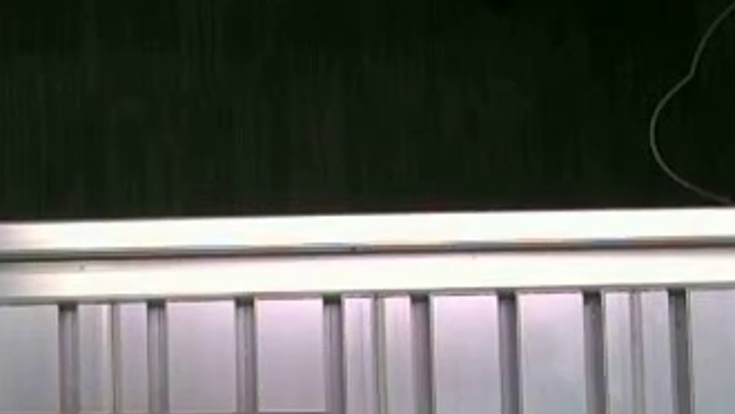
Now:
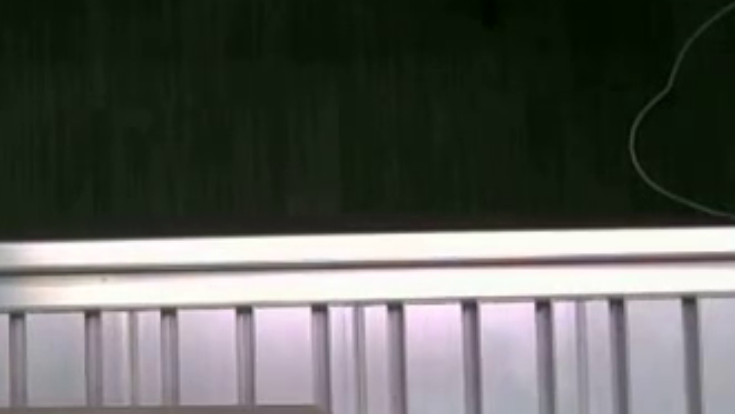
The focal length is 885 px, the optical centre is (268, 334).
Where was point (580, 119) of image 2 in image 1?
[597, 107]
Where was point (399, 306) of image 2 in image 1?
[425, 297]
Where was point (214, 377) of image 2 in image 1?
[210, 381]
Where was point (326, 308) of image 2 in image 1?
[340, 300]
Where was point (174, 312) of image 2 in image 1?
[163, 305]
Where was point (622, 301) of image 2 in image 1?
[684, 292]
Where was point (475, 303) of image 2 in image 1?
[513, 295]
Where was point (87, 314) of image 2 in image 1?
[62, 308]
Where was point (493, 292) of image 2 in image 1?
[534, 282]
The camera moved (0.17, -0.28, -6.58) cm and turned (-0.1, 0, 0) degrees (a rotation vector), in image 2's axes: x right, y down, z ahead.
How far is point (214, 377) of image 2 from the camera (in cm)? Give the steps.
Same point in image 1: (210, 381)
Lens distortion: small
Corrected for the turn = (210, 381) rotated by (0.1, 0, 0) degrees = (210, 379)
Shift in x = 210 − 214 = -4 px, too small to triangulate
Depth by eye ≈ 46.2 cm
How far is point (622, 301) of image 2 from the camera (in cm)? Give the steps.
Same point in image 1: (684, 292)
Lens distortion: small
Corrected for the turn = (684, 292) rotated by (0.1, 0, 0) degrees = (684, 290)
Shift in x = 684 − 622 = 62 px
Pixels from centre = 684 − 268 = 416 px
Depth = (focal length × move right − pixels from centre × move ahead) ÷ shift = (885 × 0.17 − 416 × (-6.58)) ÷ 62 = (150.45 − (-2737.28)) ÷ 62 = 2887.73 ÷ 62 = 46.6 cm
